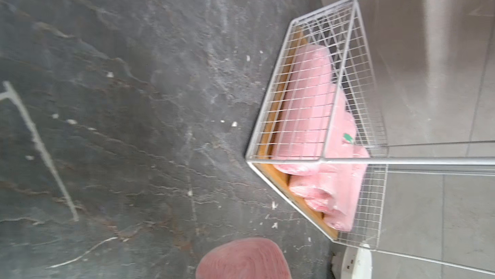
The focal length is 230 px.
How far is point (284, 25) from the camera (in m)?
0.294
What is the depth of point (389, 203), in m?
0.738
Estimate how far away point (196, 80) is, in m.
0.189
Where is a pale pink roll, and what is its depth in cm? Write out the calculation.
Pixel: (302, 123)
Edges: (294, 158), (321, 46)
Span in pixels = sqrt((321 - 294)^2 + (158 - 46)^2) = 115 px
Real span: about 12.7 cm
Distance = focal length * real span / span in pixels = 230 * 12.7 / 115 = 25.4 cm
